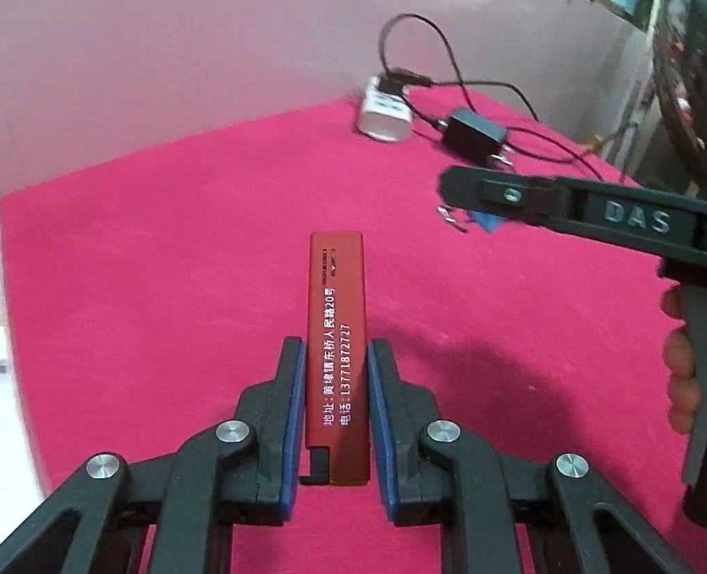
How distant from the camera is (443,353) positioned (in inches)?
10.03

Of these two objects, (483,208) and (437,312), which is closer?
(483,208)

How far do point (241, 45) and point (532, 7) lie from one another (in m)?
0.65

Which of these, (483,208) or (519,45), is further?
(519,45)

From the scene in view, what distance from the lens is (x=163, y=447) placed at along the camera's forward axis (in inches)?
7.18

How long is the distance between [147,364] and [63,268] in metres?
0.10

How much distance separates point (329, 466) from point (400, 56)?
552 mm

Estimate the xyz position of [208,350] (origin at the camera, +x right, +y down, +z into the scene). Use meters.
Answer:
(-0.080, 0.037, 0.227)

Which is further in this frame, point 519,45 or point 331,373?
point 519,45

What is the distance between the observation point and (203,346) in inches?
8.96

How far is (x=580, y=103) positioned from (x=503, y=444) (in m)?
1.39

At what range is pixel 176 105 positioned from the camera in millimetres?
353

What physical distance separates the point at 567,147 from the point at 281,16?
41.7cm

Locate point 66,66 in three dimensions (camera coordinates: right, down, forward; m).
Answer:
(-0.235, -0.176, 0.255)

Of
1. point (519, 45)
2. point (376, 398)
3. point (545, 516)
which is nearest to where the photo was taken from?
point (545, 516)

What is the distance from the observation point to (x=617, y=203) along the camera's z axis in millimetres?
100

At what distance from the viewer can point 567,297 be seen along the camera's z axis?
31.0 centimetres

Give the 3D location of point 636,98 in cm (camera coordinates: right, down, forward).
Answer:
(140.4, -88.1, 159.3)

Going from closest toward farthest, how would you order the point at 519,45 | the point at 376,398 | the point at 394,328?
the point at 376,398, the point at 394,328, the point at 519,45

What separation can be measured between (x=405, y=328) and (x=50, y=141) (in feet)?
1.08

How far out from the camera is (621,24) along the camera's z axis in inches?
44.24

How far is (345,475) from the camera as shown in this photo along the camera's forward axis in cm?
10.4

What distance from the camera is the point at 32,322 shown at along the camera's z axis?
207mm
